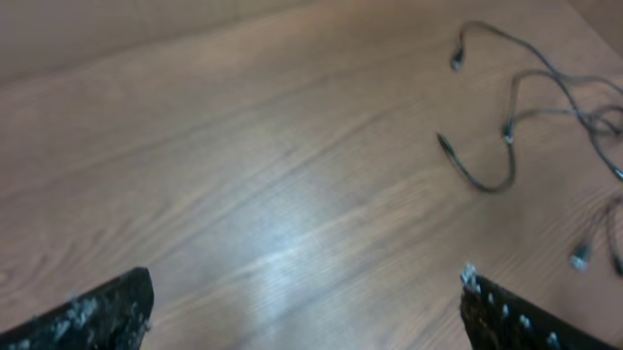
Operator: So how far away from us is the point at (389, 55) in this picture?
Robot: about 22.5 inches
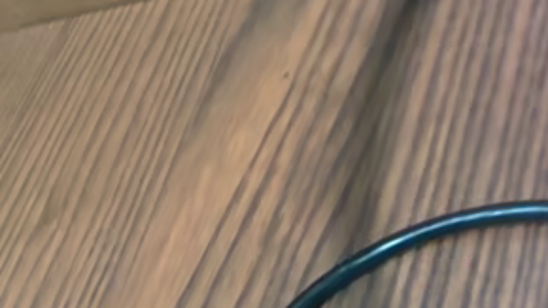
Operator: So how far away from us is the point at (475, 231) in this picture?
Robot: about 6.2 inches
